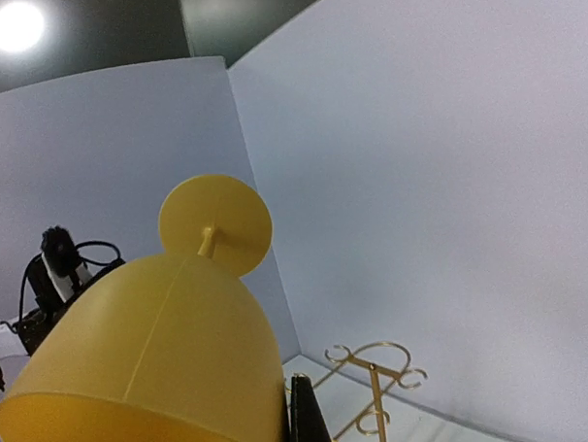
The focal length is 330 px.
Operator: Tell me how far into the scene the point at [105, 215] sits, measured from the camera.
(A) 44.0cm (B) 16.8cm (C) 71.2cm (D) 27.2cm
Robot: (C)
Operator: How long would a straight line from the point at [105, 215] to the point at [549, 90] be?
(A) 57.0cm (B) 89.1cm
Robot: (B)
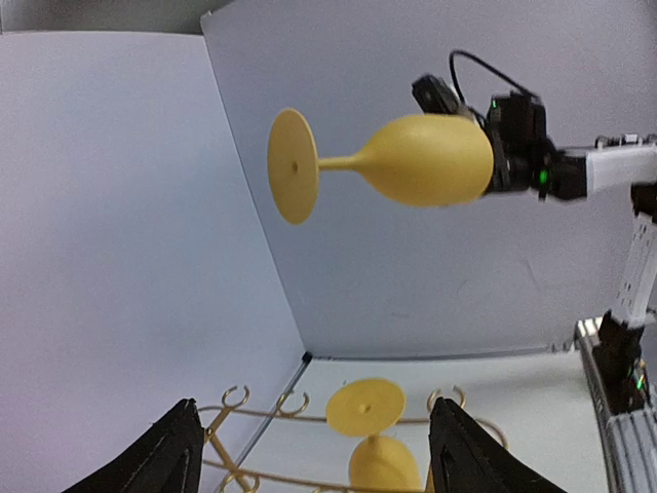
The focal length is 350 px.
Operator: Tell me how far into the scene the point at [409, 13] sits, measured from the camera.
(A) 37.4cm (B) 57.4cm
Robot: (B)
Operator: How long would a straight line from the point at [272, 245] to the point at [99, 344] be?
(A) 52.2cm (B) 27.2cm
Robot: (A)
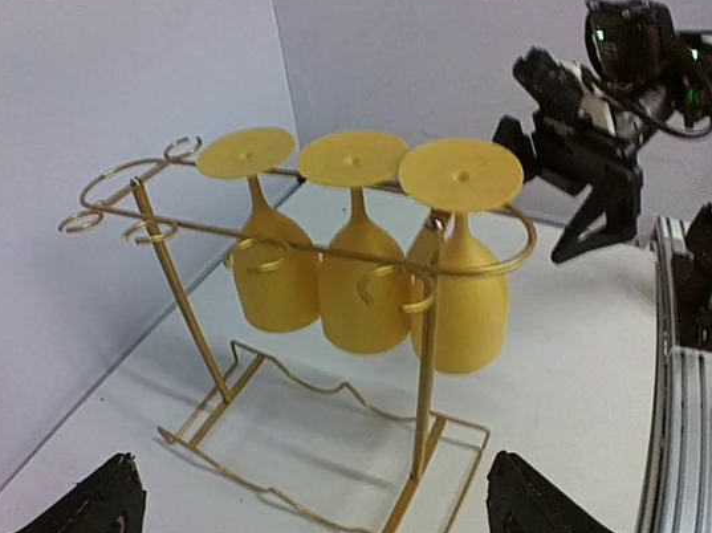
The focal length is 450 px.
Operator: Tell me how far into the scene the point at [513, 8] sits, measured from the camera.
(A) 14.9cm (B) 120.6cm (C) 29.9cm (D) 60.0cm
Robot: (D)
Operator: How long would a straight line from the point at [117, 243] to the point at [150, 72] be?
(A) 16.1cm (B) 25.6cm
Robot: (B)
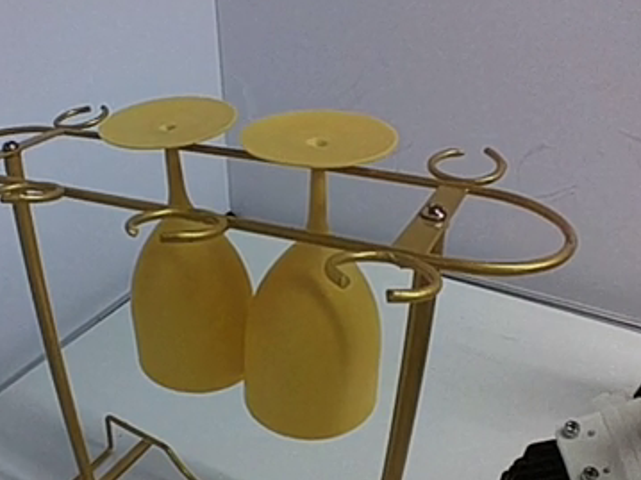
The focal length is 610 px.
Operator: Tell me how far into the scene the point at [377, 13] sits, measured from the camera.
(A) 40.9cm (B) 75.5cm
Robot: (B)
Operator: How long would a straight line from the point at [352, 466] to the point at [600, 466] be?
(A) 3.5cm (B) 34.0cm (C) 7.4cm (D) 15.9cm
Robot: (B)
